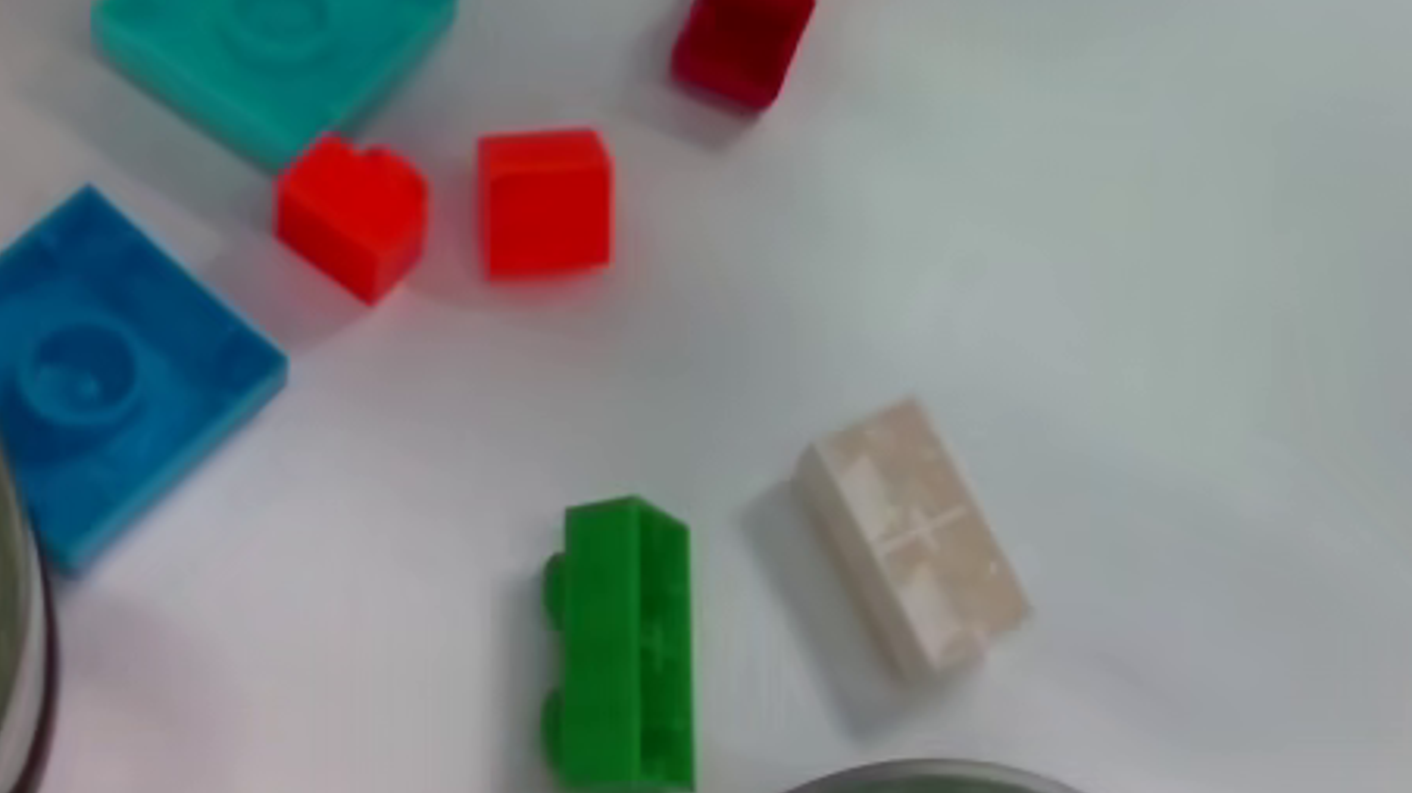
Query: For a person standing opposite the camera and facing it, which side of the green block near (616, 588) is the white block near (929, 572) on from their point of view, left or right?
A. right B. left
Result: B.
Query: If the white block near (929, 572) were moved to the other side of the green block near (616, 588), which way would it travel in the picture, right or left?
A. right B. left
Result: B.
